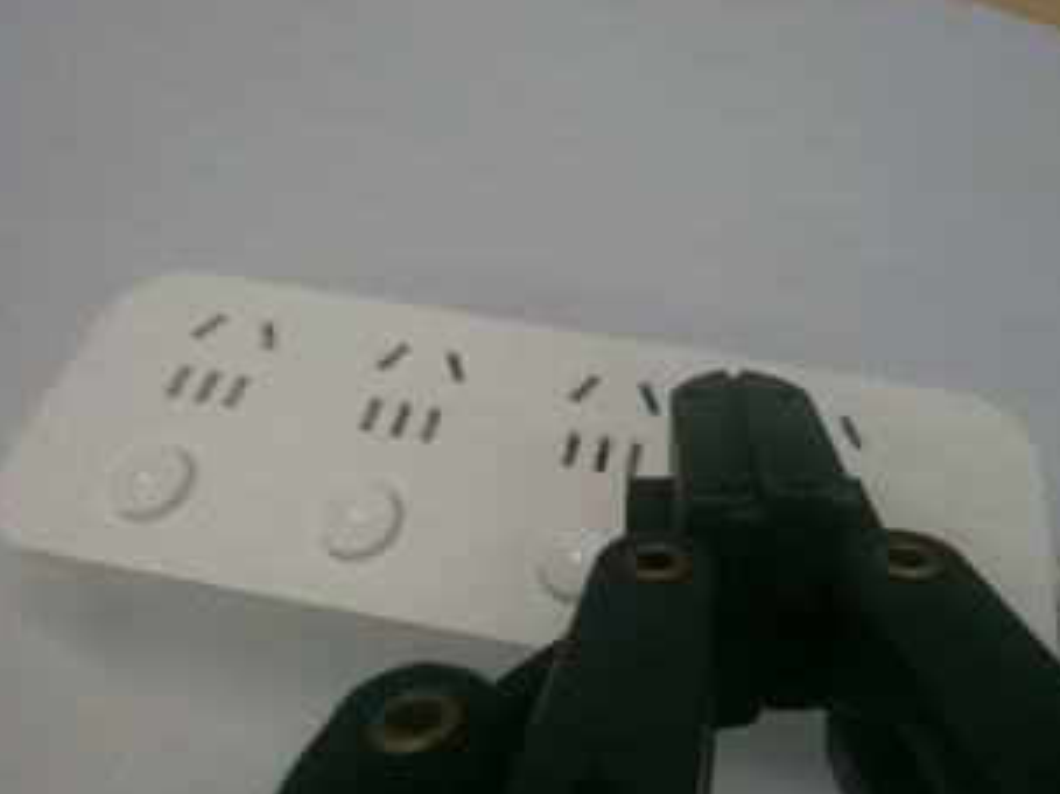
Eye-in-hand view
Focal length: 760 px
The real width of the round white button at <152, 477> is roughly 0.6 in.
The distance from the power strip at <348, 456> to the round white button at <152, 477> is 1.4 in.
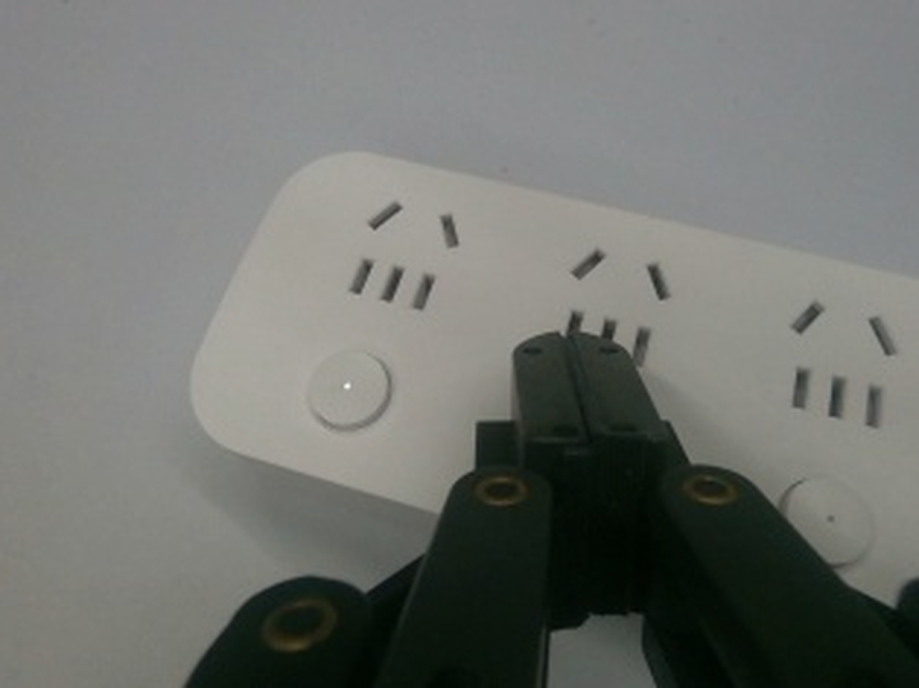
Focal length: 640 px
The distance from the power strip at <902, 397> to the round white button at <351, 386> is 3.8 in.
